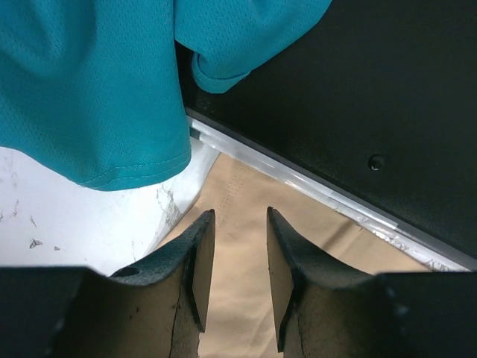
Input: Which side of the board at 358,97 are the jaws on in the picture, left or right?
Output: Left
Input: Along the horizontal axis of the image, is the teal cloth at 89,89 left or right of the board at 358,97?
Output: Left
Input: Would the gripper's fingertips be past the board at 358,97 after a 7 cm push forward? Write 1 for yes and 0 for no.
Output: 1
